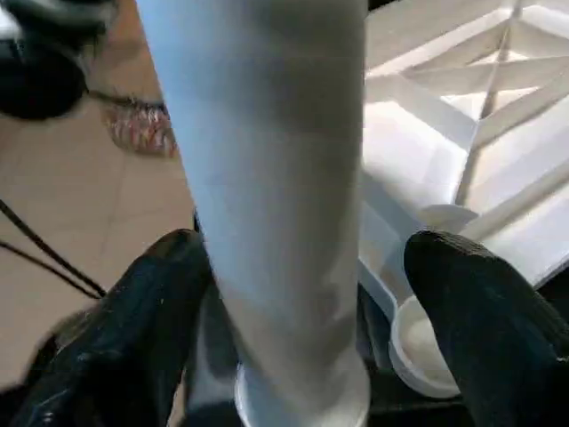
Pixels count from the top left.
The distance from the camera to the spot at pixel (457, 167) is 317mm.
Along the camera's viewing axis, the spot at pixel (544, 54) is 400mm out.
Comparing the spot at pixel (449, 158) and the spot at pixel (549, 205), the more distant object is the spot at pixel (449, 158).
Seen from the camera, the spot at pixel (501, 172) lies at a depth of 307mm.
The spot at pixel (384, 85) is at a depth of 384mm.
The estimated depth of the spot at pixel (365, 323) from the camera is 253mm.
